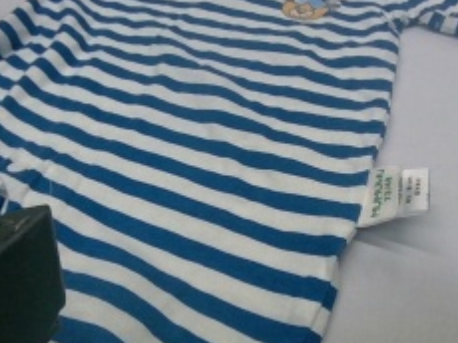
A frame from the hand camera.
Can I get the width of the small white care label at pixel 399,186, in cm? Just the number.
2.3
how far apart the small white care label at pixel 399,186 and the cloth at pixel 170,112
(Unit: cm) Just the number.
12.3
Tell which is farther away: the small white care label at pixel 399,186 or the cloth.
cloth
